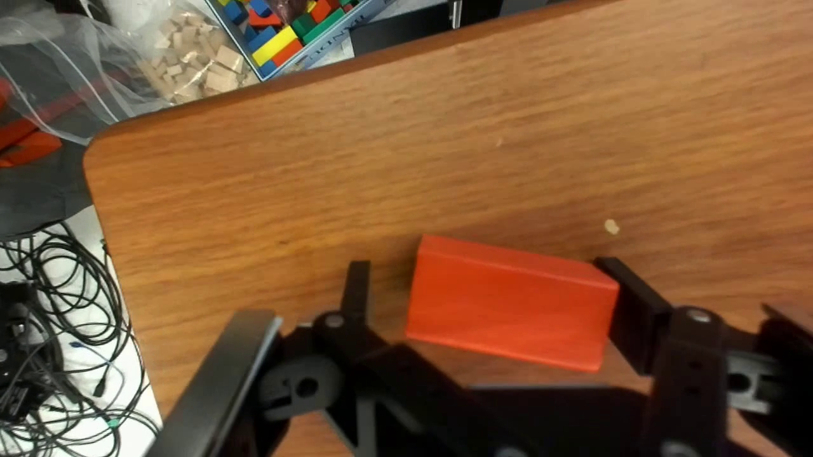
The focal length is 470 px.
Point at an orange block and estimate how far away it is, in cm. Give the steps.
Location: (512, 303)
Edge pixels: (412, 285), (610, 321)
Apparent span = sqrt((610 - 412)**2 + (321 - 285)**2) = 201 px
Real span ~ 6.1 cm
Distance = focal length * real span / apparent span = 470 * 6.1 / 201 = 14.3 cm
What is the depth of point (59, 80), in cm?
75.4
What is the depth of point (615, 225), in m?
0.168
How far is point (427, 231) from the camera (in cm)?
17.8
